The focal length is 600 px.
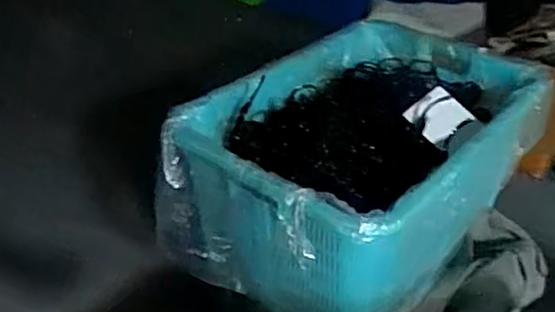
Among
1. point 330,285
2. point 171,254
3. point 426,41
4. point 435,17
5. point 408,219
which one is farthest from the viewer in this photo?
point 435,17

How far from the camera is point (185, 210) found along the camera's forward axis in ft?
3.33

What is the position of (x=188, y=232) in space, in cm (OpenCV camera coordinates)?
(-15.1, 13.0, 103.3)

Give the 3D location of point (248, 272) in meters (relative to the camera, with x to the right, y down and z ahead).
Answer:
(-0.049, 0.197, 1.023)

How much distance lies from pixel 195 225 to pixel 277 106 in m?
0.28

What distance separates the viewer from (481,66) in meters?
1.22

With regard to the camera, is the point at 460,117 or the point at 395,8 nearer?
the point at 460,117

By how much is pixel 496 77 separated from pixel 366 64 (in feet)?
0.90

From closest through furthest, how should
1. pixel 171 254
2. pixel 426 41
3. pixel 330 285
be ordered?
1. pixel 330 285
2. pixel 171 254
3. pixel 426 41

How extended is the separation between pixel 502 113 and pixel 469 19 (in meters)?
1.51

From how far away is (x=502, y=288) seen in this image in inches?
40.14

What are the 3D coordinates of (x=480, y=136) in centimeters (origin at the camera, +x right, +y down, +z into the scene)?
(34.6, -3.2, 99.6)

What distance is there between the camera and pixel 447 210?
35.79 inches

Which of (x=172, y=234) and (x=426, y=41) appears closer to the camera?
(x=172, y=234)

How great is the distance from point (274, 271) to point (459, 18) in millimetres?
1765

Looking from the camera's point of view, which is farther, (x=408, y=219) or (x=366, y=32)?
(x=366, y=32)

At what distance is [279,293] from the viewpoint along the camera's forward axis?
1.01m

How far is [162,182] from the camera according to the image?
100.3 cm

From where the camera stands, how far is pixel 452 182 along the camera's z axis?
91.8cm

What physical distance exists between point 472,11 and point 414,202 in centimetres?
182.1

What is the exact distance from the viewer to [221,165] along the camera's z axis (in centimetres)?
93.6

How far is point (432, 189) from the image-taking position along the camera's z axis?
0.89 m

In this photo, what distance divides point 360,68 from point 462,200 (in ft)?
1.32
